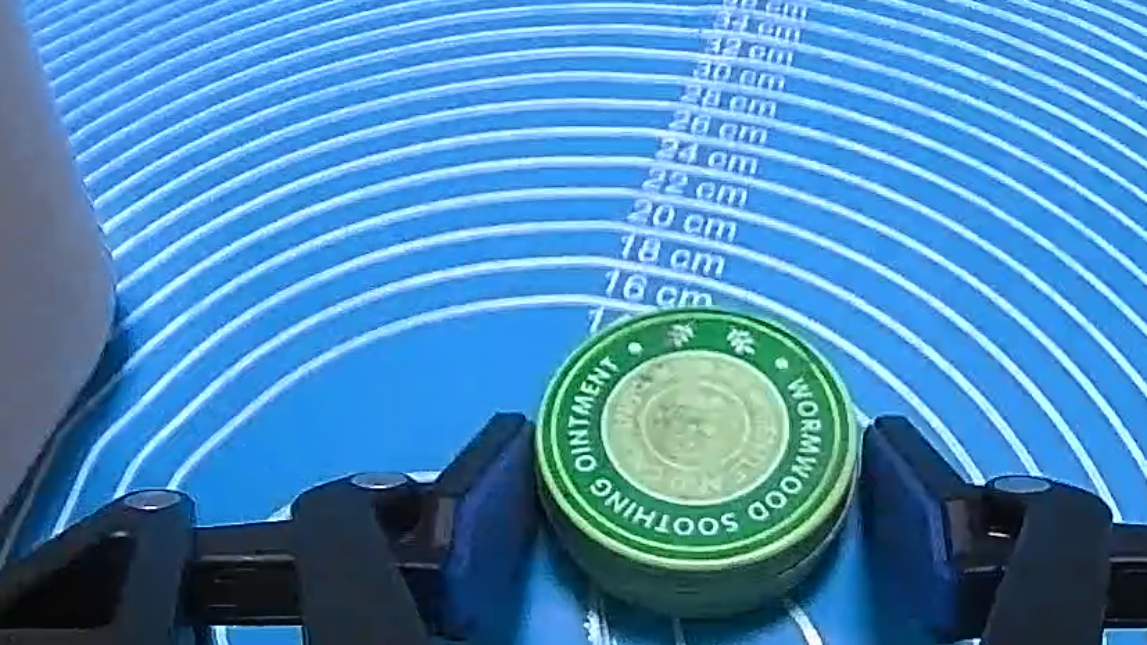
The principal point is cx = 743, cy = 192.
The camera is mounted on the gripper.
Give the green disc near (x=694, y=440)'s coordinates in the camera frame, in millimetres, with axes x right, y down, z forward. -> (-4, 31, 135)
